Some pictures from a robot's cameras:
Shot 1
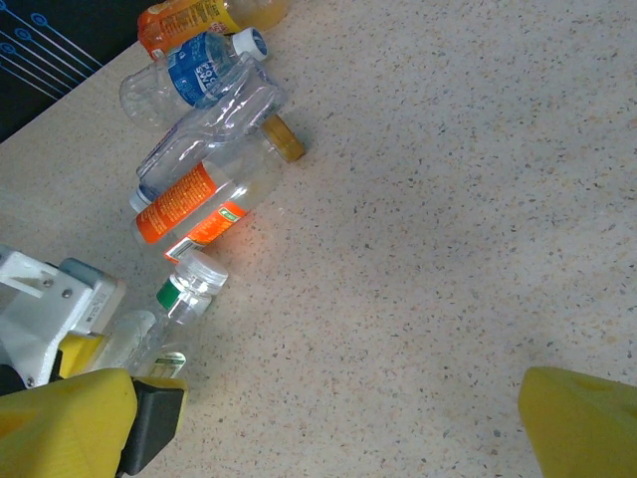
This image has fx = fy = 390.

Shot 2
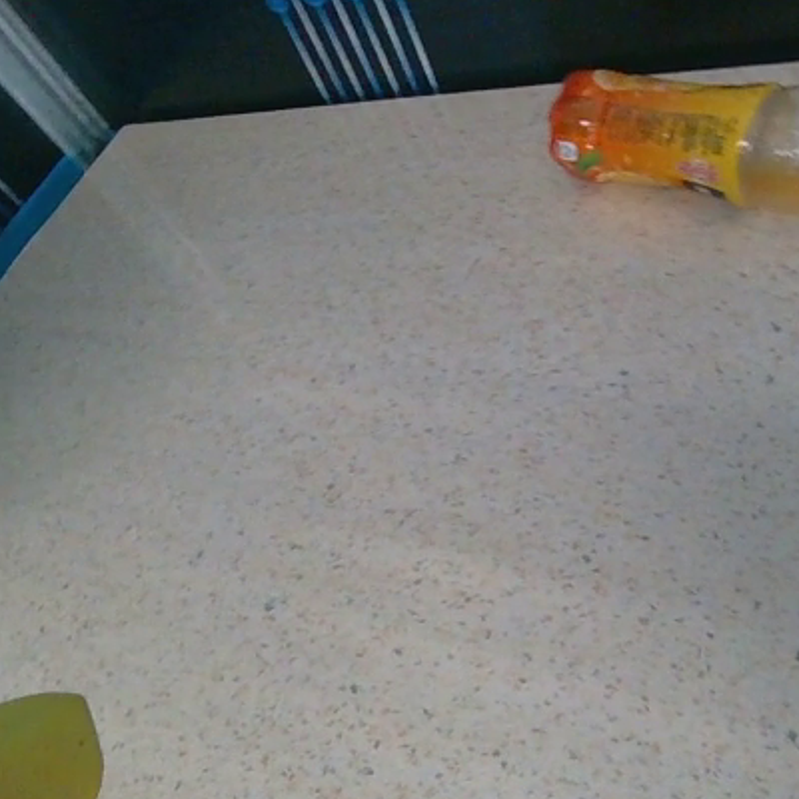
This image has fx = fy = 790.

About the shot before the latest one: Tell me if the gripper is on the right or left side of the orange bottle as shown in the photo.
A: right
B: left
A
